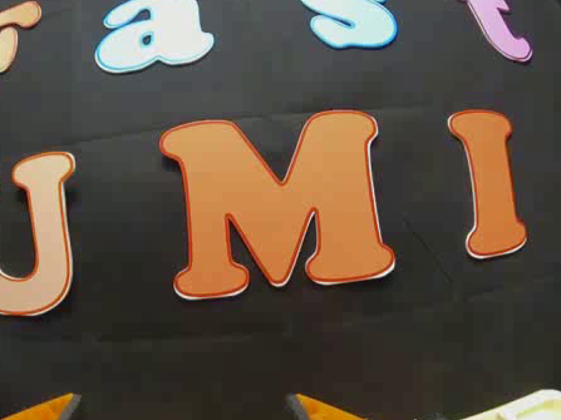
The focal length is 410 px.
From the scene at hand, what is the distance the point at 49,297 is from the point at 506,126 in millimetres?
959

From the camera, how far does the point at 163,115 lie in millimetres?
682

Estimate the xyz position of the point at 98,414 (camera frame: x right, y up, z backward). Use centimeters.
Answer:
(-32.1, -44.2, -60.8)

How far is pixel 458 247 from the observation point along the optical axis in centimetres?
69.3

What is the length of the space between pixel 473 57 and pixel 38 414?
954 millimetres

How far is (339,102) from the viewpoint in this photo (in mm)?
722

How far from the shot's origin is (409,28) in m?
0.753

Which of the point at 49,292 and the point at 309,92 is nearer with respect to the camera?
the point at 49,292

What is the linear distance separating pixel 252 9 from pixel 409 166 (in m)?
0.470

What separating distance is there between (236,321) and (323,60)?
57.3cm

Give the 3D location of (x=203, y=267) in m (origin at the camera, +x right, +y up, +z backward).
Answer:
(-0.125, -0.109, -0.648)

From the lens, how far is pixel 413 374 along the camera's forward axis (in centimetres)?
68.4

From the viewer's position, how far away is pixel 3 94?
0.674 metres

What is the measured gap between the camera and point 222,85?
27.82 inches

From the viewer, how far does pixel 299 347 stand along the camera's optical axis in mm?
671

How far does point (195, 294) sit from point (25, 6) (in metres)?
0.865

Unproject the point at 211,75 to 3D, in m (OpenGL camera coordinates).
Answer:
(-0.118, 0.287, -0.709)

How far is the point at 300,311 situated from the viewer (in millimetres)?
675

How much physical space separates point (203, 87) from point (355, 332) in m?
0.574
